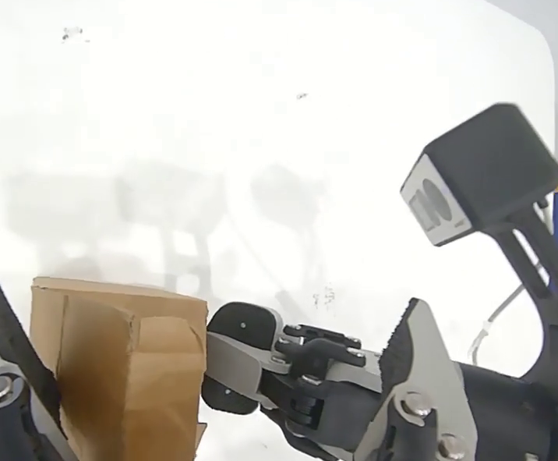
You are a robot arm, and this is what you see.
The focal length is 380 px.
Input: In three-dimensional space, how far apart are the surface at [164, 38] and the surface at [361, 416]?
Output: The surface at [164, 38] and the surface at [361, 416] are 9.9in apart.
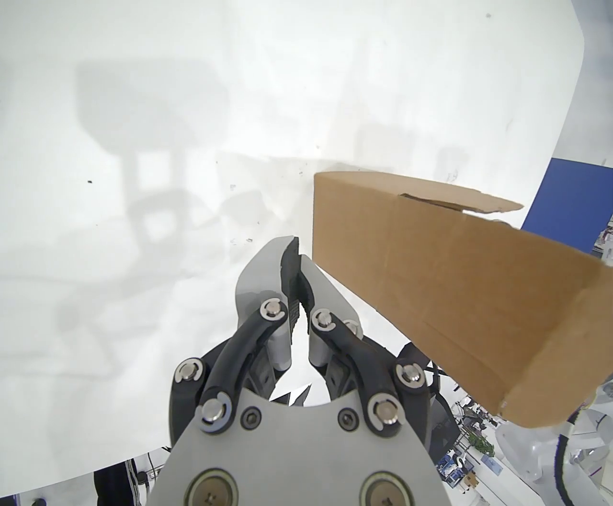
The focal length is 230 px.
Input: In three-dimensional space, how far apart are the surface at [282, 49] and the surface at [65, 130]?
Output: The surface at [282, 49] and the surface at [65, 130] are 4.8in apart.
